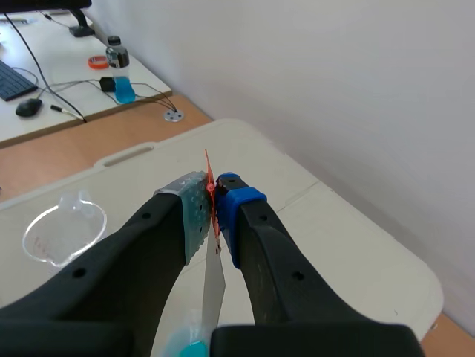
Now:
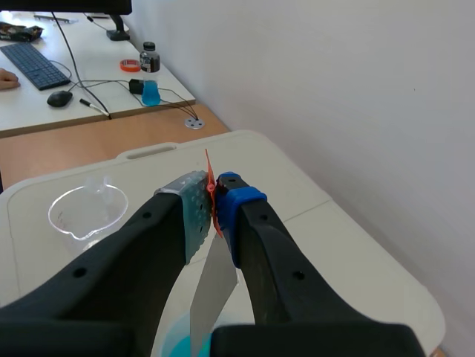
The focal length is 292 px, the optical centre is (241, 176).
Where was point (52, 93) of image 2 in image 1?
[20, 102]
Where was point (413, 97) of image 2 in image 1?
[393, 65]
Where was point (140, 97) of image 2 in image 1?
[114, 94]
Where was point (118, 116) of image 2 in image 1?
[93, 118]
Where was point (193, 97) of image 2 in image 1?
[169, 87]
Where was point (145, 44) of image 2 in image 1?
[109, 39]
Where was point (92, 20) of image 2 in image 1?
[50, 18]
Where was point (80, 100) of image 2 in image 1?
[51, 107]
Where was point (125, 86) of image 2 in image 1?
[97, 85]
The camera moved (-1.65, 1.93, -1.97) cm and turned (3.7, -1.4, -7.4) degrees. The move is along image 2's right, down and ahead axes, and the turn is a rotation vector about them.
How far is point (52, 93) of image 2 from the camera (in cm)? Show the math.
Match in image 1: (20, 102)
Lens distortion: too large to triangulate
Depth ≈ 104.8 cm
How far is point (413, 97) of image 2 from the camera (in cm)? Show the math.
Match in image 1: (393, 65)
Lens distortion: small
Without the rotation = (393, 65) rotated by (-3.7, 1.4, 7.4) degrees = (411, 105)
Shift in y = 105 − 97 = 8 px, too small to triangulate
Depth ≈ 53.0 cm
